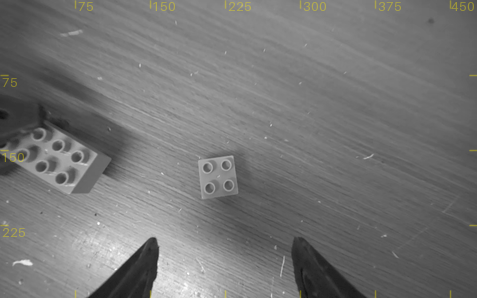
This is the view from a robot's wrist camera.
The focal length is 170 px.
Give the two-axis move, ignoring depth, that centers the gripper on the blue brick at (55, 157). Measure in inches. 5.3 inches left and 1.1 inches up
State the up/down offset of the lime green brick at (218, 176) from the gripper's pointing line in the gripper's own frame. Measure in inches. 0.3 inches up
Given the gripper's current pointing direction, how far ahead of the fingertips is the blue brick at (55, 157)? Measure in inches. 1.8 inches
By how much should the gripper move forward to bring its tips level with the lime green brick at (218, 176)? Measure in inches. 2.0 inches
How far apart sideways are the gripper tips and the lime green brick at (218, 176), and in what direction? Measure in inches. 0.5 inches left
